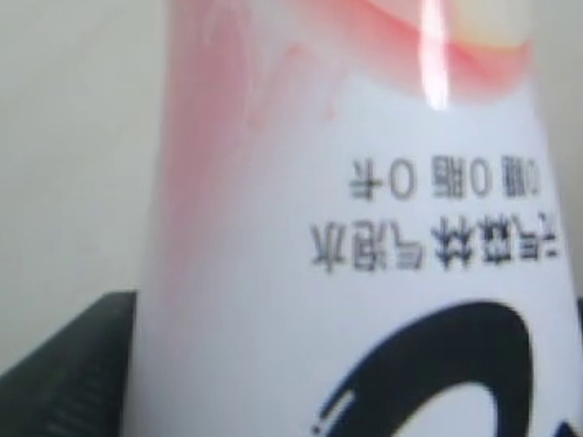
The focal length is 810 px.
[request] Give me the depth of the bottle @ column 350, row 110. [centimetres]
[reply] 8
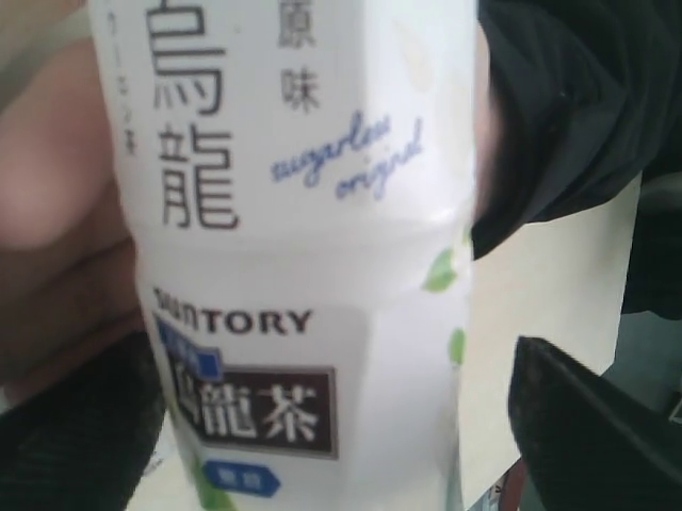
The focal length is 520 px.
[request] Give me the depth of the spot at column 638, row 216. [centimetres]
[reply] 62
